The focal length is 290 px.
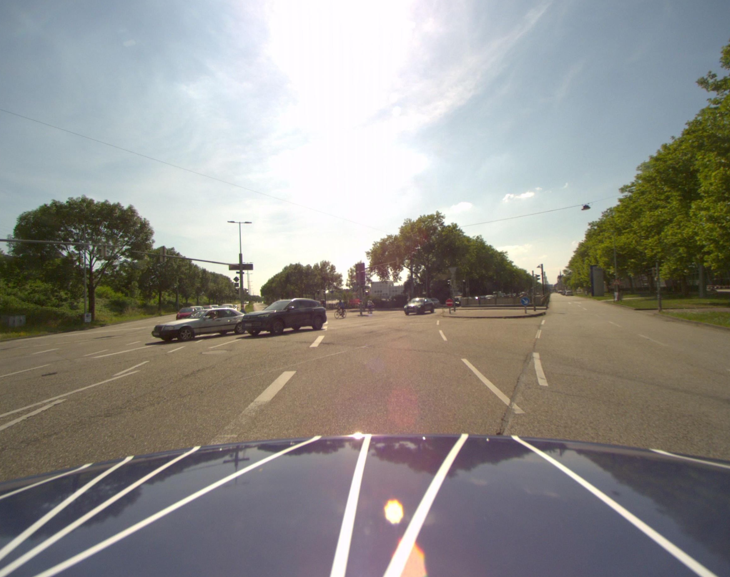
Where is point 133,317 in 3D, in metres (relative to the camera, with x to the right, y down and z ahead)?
(-30.56, 3.81, 38.14)

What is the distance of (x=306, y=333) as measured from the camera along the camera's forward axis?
14.1m

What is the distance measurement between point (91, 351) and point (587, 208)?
31.9 m

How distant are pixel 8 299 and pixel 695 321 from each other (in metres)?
53.1

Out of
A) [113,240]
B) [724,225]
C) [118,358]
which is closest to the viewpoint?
[118,358]

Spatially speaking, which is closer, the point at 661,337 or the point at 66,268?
the point at 661,337

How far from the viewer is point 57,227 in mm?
27138

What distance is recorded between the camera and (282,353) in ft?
27.5

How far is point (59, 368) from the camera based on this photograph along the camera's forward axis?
323 inches

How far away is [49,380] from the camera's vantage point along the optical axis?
660cm

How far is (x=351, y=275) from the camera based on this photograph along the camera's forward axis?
159 ft

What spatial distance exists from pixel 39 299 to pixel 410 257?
47779 mm

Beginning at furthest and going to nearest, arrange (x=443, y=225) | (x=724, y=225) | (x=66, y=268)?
(x=443, y=225) → (x=66, y=268) → (x=724, y=225)

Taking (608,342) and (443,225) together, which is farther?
(443,225)

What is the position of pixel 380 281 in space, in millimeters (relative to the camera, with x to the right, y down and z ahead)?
(2864, -1262, 51691)

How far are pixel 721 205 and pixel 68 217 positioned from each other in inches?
1865

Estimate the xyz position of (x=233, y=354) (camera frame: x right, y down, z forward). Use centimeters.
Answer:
(-396, 199, 864)

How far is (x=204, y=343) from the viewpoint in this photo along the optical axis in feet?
39.9

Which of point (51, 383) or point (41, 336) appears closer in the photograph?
point (51, 383)

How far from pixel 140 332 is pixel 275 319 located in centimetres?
1344

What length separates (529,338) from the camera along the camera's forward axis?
1078cm

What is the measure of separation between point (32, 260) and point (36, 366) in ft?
96.6

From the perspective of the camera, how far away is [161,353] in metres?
9.73
